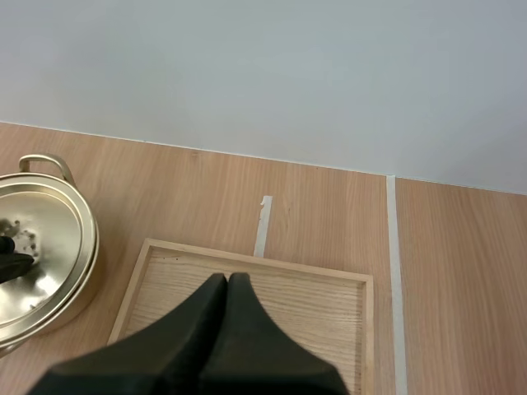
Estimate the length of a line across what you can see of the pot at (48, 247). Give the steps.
Actual size ≈ 17.0 cm
Edge pixels: (49, 155), (49, 323)
Apparent size = 323 − 155 = 168 px
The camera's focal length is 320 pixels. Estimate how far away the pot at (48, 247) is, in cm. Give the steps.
Distance from the camera = focal length × actual size ÷ apparent size = 320 × 17.0 ÷ 168 = 32.4 cm
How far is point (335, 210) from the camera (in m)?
0.417
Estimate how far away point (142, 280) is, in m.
0.358
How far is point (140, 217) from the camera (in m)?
0.405
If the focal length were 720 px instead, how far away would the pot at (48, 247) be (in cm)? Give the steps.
Distance from the camera = focal length × actual size ÷ apparent size = 720 × 17.0 ÷ 168 = 72.9 cm
